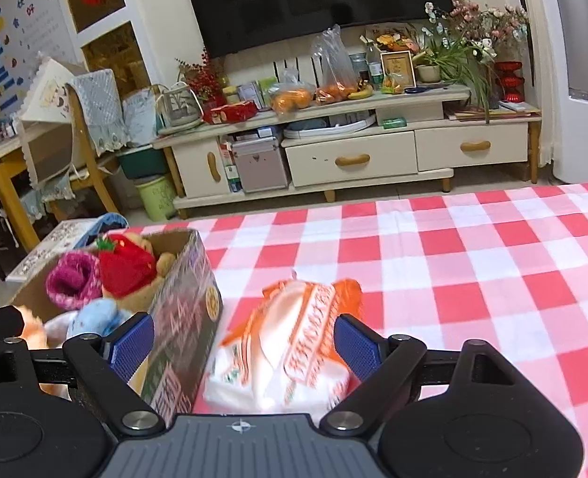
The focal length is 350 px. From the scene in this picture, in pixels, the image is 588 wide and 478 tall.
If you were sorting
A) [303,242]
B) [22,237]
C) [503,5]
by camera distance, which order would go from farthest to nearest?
1. [22,237]
2. [503,5]
3. [303,242]

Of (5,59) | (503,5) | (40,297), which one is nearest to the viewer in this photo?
(40,297)

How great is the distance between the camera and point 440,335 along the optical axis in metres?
0.315

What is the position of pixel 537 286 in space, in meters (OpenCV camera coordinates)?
(0.279, 0.052, 0.330)

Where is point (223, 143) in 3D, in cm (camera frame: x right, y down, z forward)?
(-29.2, -40.9, 145.2)

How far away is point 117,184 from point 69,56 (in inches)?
35.88

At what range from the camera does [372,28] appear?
1.344 meters

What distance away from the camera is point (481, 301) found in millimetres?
337

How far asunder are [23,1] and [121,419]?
8.952 feet

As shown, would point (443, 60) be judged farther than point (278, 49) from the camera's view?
No

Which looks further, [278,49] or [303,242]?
[278,49]

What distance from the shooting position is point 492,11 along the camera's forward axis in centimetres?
113.6

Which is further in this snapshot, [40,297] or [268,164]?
[268,164]

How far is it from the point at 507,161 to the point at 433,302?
4.079 ft

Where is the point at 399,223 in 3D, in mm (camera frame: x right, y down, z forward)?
(154, -22, 500)

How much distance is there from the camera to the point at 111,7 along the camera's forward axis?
1.416 metres

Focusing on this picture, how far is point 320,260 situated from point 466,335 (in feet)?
0.712

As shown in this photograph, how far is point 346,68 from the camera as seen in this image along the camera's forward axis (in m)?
1.350

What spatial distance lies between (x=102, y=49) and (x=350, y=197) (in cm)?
157.1

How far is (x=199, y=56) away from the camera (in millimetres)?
1518

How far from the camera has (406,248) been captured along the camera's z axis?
1.467 feet

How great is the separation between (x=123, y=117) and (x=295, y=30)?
3.273 ft

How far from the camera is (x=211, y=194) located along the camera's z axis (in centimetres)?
160.0
